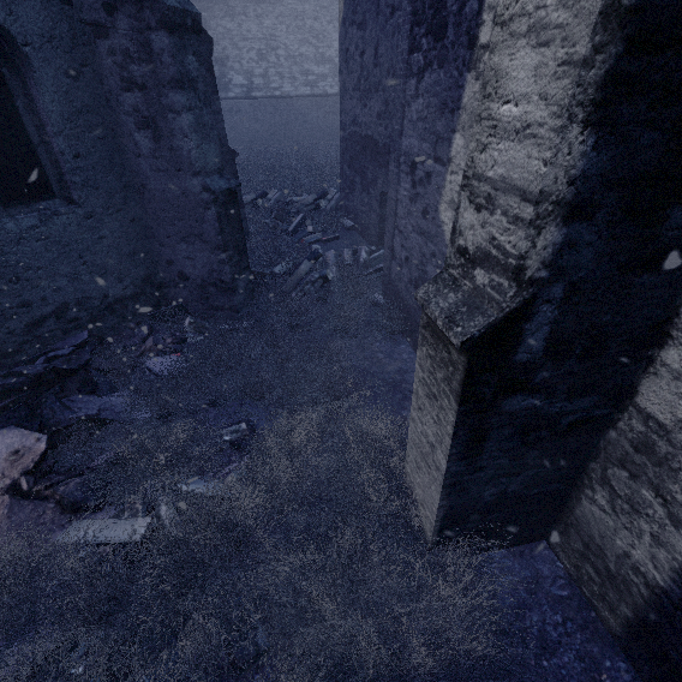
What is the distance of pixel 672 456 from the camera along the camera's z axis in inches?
88.0

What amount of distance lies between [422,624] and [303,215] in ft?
32.8

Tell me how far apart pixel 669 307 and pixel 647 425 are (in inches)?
28.6

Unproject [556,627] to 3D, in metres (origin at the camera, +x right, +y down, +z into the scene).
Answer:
(1.61, 2.15, 2.84)

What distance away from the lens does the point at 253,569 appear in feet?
9.72

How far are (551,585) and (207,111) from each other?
6.42m

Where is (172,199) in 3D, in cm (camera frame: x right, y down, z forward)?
(-237, -196, 538)

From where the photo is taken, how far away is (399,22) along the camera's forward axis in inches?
200

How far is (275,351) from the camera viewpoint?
5.24 metres

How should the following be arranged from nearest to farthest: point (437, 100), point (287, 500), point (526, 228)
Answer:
1. point (526, 228)
2. point (287, 500)
3. point (437, 100)

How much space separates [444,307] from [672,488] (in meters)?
1.69

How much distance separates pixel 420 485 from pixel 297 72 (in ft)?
102

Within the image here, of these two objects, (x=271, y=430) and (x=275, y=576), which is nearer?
(x=275, y=576)

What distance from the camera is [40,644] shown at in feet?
8.01

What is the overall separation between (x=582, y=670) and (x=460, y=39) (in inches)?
209

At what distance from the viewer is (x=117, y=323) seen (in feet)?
19.0

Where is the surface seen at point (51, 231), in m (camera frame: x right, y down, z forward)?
(-3.66, -1.37, 4.78)

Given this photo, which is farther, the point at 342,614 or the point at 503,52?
the point at 342,614

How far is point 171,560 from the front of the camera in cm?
271

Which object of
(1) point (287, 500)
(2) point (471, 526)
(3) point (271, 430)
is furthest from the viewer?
(3) point (271, 430)

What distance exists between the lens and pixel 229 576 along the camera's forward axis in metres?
2.72

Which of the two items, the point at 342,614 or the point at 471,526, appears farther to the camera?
the point at 471,526

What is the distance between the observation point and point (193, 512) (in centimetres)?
335
